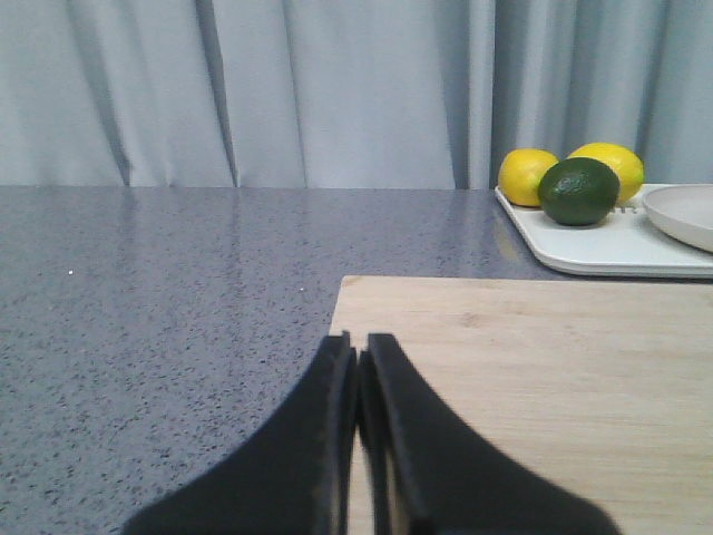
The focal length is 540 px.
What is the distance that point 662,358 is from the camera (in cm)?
28.3

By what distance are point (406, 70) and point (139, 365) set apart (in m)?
0.48

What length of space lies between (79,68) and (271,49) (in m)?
0.23

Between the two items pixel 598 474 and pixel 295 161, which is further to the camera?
pixel 295 161

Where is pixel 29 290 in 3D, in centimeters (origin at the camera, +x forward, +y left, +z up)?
(40.8, 24.3, -3.5)

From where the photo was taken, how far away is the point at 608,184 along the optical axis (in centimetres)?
50.6

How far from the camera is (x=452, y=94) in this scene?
0.67 m

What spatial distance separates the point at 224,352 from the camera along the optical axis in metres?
0.32

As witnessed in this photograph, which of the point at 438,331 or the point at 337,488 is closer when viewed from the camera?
the point at 337,488

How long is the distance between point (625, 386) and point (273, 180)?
0.52 metres

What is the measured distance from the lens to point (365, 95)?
667 mm

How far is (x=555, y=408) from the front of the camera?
0.25 metres

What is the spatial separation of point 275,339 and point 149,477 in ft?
0.39

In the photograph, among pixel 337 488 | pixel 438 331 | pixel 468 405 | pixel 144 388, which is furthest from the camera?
pixel 438 331

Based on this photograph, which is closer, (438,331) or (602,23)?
(438,331)

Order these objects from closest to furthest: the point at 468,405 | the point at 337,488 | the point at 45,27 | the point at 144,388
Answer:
1. the point at 337,488
2. the point at 468,405
3. the point at 144,388
4. the point at 45,27

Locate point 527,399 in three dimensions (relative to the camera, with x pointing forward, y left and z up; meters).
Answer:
(0.252, -0.078, -0.072)

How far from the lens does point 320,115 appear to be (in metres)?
0.68

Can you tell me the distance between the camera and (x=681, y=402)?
248 millimetres

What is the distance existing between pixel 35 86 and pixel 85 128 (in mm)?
73

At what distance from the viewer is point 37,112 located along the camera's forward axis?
26.89 inches

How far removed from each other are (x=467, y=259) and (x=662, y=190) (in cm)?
25.2

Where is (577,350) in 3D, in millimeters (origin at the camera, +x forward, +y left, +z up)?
(292, -117, -57)
